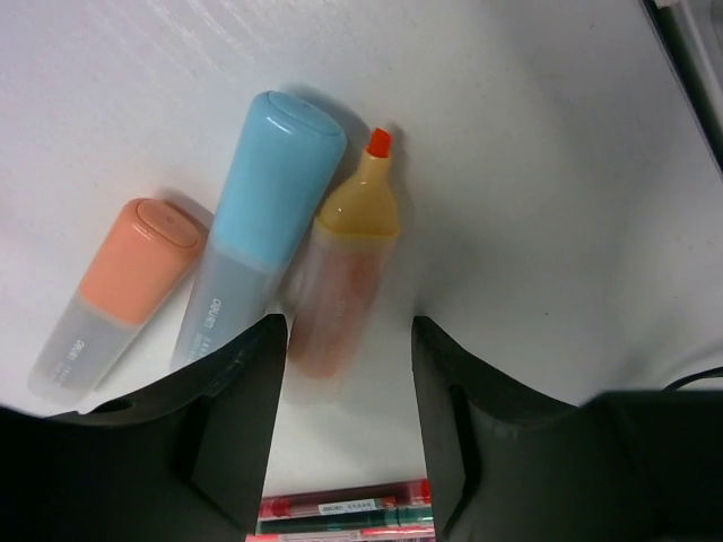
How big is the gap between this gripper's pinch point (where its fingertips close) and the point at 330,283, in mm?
24

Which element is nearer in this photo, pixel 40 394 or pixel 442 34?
pixel 442 34

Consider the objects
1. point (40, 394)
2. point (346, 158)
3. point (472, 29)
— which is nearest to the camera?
point (472, 29)

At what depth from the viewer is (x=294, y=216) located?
118 mm

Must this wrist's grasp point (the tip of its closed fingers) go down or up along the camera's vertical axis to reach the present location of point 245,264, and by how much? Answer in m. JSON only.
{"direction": "up", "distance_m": 0.020}

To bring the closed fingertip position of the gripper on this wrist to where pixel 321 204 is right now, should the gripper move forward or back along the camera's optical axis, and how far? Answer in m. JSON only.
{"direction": "back", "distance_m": 0.025}

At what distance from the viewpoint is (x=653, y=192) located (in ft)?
0.37

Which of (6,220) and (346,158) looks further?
(6,220)

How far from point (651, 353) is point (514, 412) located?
0.11m

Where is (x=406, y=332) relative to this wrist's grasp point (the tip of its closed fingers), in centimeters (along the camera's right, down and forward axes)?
(2.0, 0.3, 0.3)

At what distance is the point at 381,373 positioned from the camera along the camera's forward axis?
6.53 inches

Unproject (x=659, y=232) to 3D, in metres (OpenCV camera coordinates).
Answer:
(0.081, -0.012, 0.120)

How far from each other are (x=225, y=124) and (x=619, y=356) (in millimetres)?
144

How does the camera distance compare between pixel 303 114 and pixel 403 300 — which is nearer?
pixel 303 114

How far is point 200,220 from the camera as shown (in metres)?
0.13

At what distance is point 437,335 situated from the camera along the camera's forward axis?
121 millimetres

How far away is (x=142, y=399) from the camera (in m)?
0.08

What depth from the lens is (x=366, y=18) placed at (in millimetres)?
98

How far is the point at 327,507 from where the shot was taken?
8.59 inches

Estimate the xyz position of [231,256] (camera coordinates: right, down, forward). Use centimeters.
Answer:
(-3.8, -0.6, 12.6)

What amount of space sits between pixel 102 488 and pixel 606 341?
0.14 metres

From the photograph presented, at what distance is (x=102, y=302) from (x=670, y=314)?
0.18m

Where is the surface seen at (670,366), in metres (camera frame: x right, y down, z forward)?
(0.104, 0.030, 0.148)

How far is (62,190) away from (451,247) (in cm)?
12.0

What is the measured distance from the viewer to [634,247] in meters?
0.12

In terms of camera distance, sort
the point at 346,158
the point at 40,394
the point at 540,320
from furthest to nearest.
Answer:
the point at 40,394
the point at 540,320
the point at 346,158

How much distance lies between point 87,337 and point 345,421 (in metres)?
0.10
